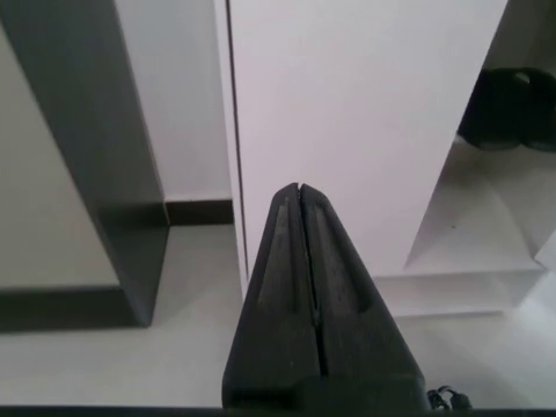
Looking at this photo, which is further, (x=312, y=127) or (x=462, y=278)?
(x=462, y=278)

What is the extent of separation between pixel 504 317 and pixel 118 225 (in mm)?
729

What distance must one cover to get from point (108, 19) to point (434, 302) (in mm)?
731

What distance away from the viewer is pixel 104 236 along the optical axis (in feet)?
1.696

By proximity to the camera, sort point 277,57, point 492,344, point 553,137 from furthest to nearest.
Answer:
point 492,344 > point 553,137 > point 277,57

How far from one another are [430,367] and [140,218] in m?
0.579

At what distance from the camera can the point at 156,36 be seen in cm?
61.5

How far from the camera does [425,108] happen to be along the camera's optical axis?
41.4 centimetres

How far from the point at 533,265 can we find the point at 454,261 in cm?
13.1

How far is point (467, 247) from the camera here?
68.1cm

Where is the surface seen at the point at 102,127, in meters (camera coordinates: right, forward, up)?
(-0.240, 0.518, 0.110)

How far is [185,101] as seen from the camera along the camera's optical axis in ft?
2.281

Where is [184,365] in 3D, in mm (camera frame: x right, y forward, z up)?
(-165, 667, -277)

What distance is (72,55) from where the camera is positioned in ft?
1.446

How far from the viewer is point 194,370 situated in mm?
661

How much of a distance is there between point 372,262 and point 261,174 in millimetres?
256

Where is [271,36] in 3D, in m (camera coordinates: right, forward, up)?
(-0.006, 0.344, 0.154)

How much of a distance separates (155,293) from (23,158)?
41.0cm

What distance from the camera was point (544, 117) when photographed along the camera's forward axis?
0.540 metres

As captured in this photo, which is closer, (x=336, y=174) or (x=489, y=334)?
(x=336, y=174)

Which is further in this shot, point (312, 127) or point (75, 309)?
point (75, 309)

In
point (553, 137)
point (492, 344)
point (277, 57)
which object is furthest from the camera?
point (492, 344)

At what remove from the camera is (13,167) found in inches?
16.62
